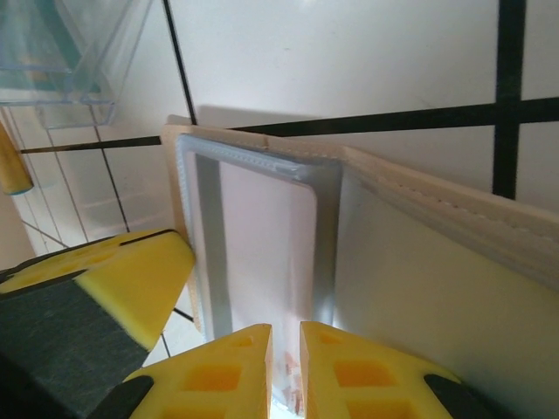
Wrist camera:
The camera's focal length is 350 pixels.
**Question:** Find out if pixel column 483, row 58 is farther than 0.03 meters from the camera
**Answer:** yes

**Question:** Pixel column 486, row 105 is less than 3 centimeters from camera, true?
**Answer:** no

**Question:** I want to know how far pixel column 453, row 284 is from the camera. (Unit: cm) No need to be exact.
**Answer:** 8 centimeters

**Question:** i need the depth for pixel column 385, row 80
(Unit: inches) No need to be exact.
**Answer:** 3 inches

